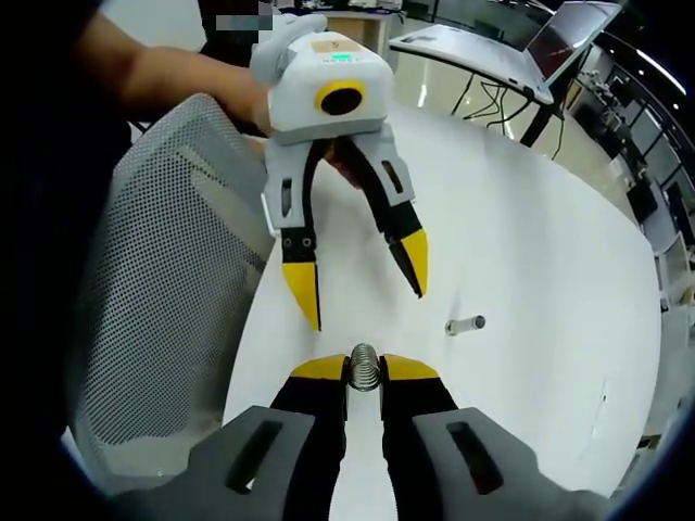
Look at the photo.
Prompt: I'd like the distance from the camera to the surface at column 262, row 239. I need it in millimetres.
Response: 262 millimetres from the camera.

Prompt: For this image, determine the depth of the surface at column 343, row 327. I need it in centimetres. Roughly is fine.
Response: Around 21 centimetres.

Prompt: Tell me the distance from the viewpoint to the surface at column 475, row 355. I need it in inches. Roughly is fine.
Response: 8 inches, roughly.

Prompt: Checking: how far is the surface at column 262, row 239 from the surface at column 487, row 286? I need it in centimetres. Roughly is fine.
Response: It's about 27 centimetres.

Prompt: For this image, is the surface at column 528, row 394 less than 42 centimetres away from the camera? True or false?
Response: true

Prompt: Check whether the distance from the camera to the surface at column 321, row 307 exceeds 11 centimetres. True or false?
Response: true

